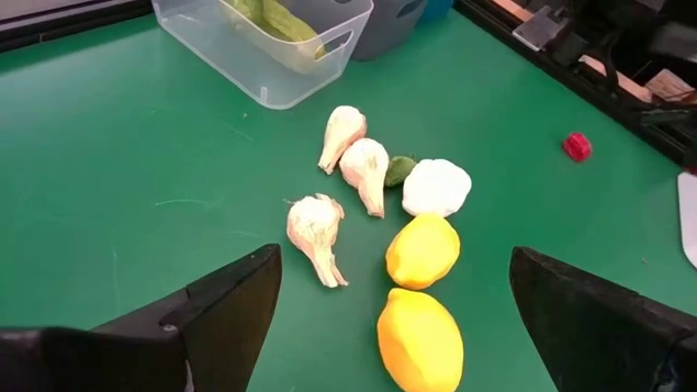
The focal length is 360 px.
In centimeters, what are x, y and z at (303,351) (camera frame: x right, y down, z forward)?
(-3.0, 10.4, 23.6)

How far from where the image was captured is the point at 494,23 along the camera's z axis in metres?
0.583

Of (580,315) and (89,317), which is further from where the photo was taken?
(89,317)

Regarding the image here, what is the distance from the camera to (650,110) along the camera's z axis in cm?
52.3

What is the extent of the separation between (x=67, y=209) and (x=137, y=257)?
6.1 centimetres

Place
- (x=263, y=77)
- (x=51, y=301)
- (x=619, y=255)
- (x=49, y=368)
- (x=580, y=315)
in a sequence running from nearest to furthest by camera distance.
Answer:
(x=49, y=368) → (x=580, y=315) → (x=51, y=301) → (x=263, y=77) → (x=619, y=255)

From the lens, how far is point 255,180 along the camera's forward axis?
0.298m

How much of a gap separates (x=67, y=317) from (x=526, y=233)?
1.238 feet

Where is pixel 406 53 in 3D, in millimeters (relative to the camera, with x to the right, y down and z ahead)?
(78, -191, 476)

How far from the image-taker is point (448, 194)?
29.2 cm

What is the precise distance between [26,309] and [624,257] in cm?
51.4

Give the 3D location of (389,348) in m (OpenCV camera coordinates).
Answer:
(0.026, 0.099, 0.229)

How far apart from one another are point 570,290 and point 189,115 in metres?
0.320

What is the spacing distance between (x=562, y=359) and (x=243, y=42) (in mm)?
312

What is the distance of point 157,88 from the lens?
1.060ft

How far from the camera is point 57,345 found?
1.57 inches

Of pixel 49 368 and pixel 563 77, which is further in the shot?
pixel 563 77

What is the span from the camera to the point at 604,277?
0.352 meters

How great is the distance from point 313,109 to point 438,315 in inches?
9.20

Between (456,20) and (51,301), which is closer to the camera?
(51,301)

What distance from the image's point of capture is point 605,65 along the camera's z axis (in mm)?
539

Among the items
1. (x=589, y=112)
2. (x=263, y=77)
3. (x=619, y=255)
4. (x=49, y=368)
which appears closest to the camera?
(x=49, y=368)

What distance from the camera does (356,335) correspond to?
0.825 feet
